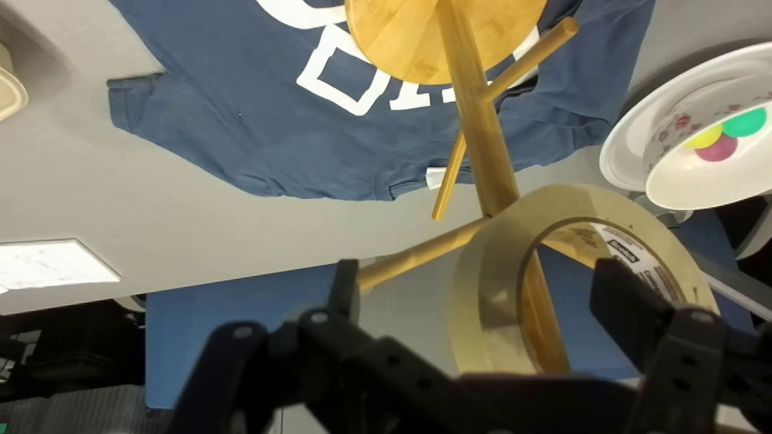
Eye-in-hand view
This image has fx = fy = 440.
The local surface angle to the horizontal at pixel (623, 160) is 17 deg.
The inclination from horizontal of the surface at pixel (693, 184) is 28 deg.
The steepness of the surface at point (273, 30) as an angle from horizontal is 1 deg.
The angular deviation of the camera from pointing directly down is 58 deg.
